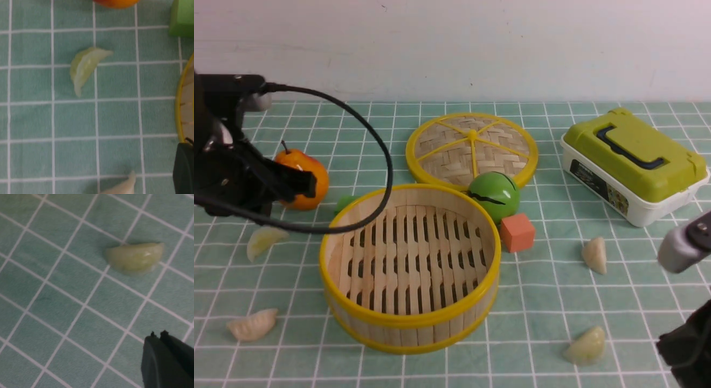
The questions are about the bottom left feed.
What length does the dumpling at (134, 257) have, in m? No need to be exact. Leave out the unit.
0.05

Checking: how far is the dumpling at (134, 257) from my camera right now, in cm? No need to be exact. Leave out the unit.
23

